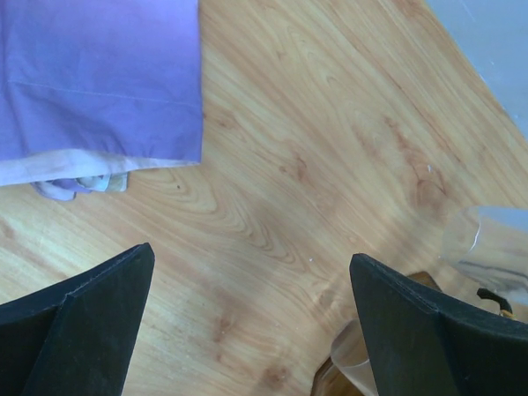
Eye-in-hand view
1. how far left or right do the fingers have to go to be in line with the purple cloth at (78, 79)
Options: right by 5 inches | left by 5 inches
left by 5 inches
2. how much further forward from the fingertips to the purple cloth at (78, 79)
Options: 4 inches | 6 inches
6 inches
